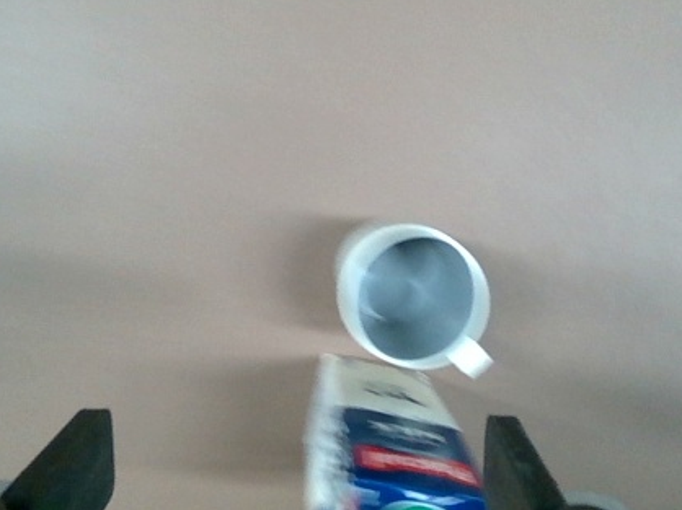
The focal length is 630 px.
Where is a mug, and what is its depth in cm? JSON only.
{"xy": [415, 295], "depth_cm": 45.5}
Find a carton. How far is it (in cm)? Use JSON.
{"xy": [392, 499], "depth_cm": 27.8}
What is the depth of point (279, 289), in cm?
45.2
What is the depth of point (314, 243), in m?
0.452
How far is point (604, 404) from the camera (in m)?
0.470
